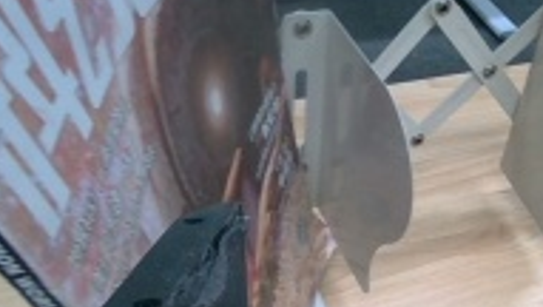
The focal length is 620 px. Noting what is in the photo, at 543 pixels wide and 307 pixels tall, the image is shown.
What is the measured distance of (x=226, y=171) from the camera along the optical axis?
0.242 metres

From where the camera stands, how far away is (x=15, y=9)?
0.131 meters

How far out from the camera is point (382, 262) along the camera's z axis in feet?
1.232

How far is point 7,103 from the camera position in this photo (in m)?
0.121

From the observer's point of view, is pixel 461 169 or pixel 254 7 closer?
pixel 254 7

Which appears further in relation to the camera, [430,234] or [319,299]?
[430,234]

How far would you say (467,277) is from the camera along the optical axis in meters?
0.366

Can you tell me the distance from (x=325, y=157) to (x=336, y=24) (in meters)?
0.083

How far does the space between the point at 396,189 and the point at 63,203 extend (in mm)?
164

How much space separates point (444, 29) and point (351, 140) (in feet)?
0.268

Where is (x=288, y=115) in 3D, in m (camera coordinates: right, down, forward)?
(0.010, -0.019, 0.321)

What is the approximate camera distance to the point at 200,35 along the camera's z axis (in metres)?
0.225

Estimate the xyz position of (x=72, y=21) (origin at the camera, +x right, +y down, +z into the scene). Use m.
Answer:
(-0.045, -0.030, 0.152)

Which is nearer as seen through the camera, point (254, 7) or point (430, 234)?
point (254, 7)

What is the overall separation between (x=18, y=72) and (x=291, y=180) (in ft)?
0.688

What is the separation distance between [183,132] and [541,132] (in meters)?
0.238

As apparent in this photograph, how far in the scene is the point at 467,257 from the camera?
0.378 metres

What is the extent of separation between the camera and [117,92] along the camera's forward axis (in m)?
0.169

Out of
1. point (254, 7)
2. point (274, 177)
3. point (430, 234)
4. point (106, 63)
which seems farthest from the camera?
point (430, 234)

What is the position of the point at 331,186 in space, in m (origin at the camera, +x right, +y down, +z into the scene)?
(0.035, 0.019, 0.351)

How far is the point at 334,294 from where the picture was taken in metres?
0.360

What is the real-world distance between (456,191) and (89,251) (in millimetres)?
330

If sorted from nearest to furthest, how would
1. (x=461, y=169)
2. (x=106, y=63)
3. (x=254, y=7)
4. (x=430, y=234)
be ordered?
(x=106, y=63)
(x=254, y=7)
(x=430, y=234)
(x=461, y=169)
